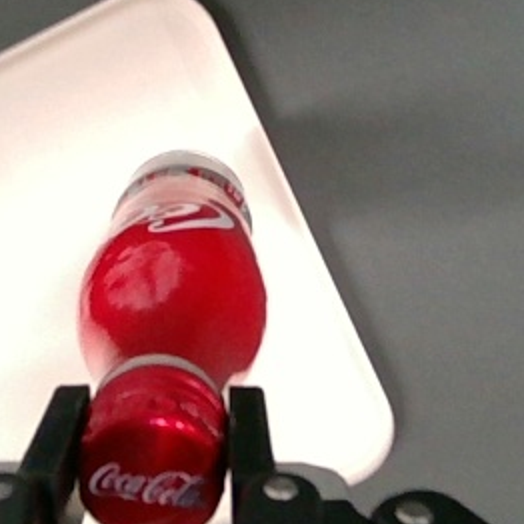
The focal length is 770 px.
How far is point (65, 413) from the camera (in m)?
0.139
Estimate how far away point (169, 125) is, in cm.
36.5
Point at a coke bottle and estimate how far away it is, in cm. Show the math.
Position in the image: (173, 285)
Endpoints: (83, 348), (257, 348)
Apparent size = 257 − 83 = 174 px
True size ≈ 4.1 cm
Depth = focal length × true size / apparent size = 770 × 4.1 / 174 = 18.1 cm
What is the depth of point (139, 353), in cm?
16.7
